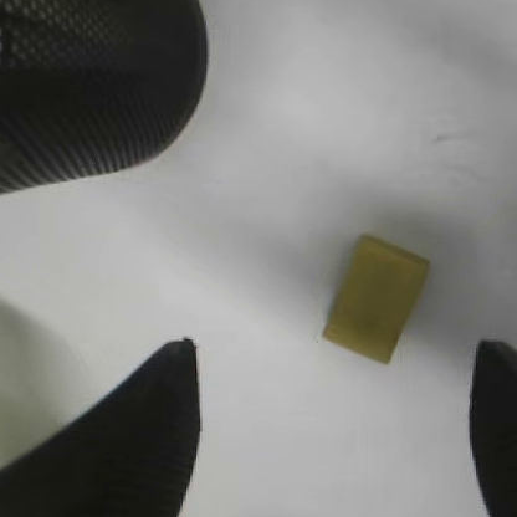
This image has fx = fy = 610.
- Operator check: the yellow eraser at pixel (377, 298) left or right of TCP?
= right
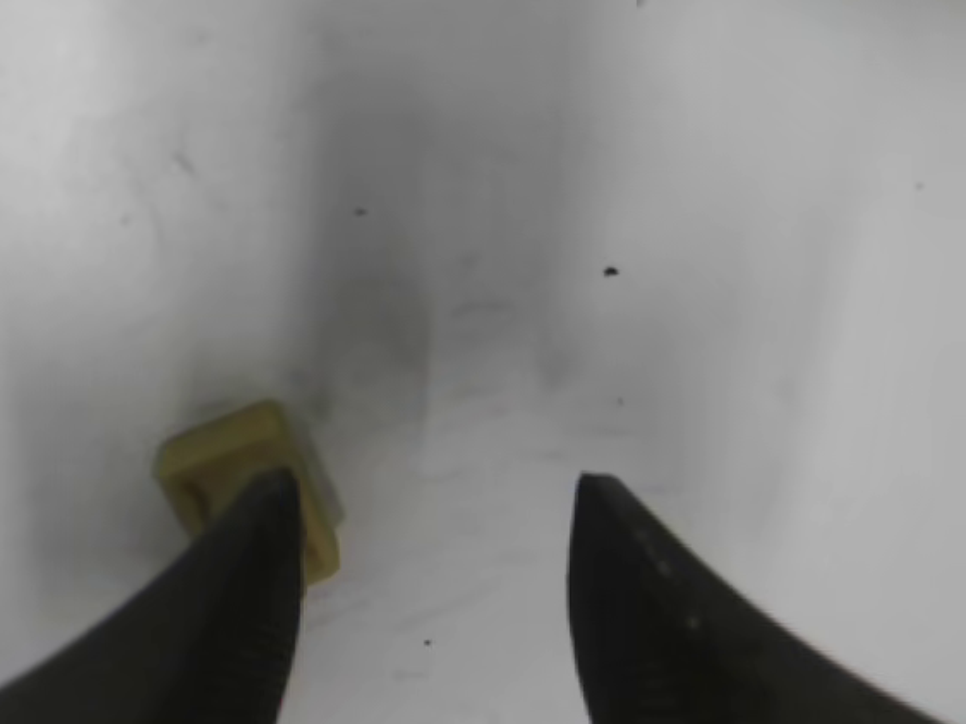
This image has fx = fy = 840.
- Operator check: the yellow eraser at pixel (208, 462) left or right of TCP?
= left
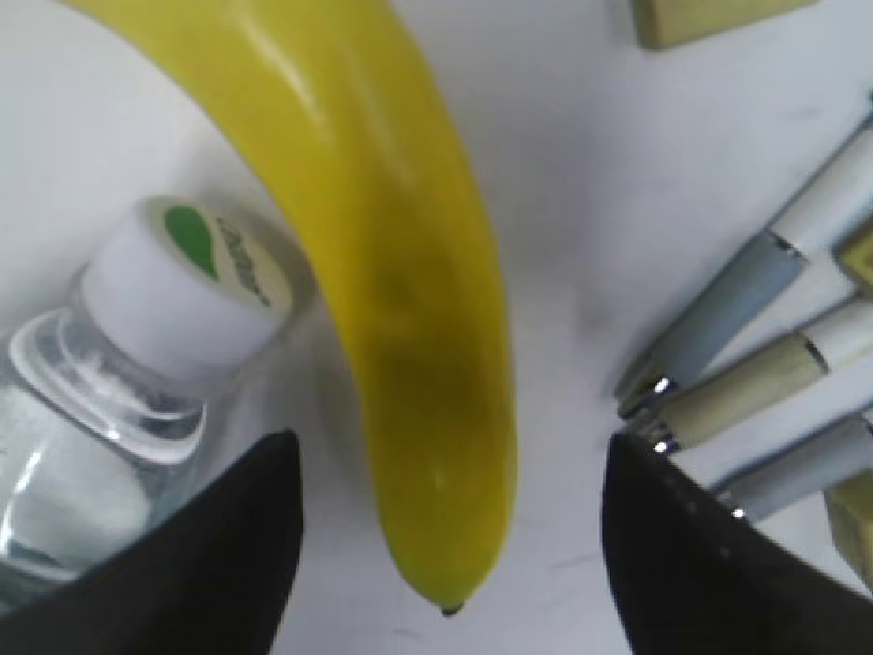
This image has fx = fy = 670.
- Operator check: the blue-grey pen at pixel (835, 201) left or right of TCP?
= right
